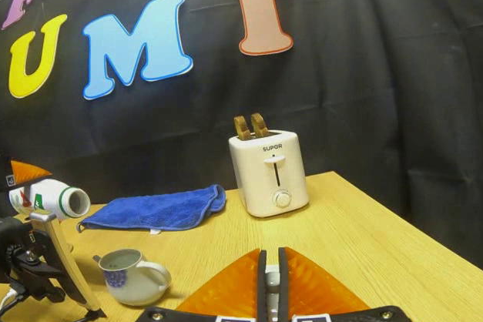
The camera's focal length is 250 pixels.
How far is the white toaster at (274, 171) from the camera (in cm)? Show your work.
Real size ≈ 13.0 cm
Opposite edges: (236, 179), (303, 166)
Size in pixels = √((303 - 236)² + (179 - 166)²) = 68 px
Depth = focal length × real size / size in pixels = 250 × 13.0 / 68 = 47.8 cm
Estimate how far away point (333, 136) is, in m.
0.716
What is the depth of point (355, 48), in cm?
62.9
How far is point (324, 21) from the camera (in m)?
0.670
